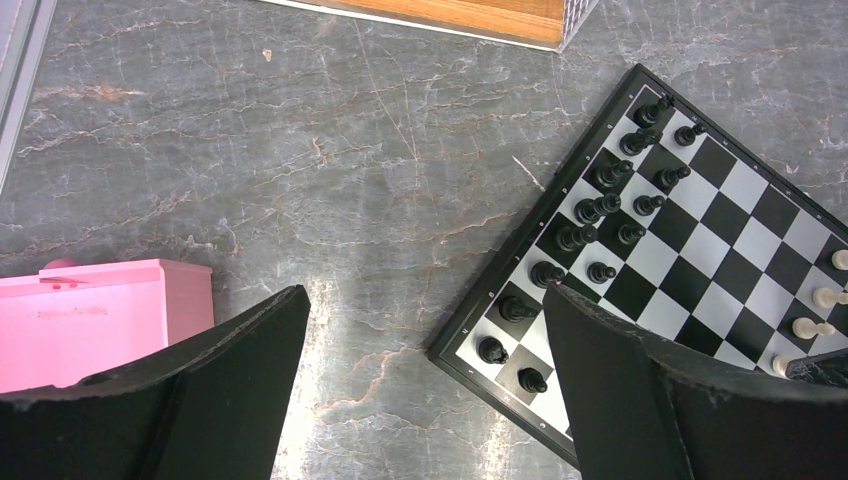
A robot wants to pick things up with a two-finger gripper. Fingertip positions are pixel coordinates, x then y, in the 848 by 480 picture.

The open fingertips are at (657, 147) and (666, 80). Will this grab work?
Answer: No

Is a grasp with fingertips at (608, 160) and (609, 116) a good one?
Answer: No

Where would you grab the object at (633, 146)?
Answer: [[635, 176], [646, 108]]

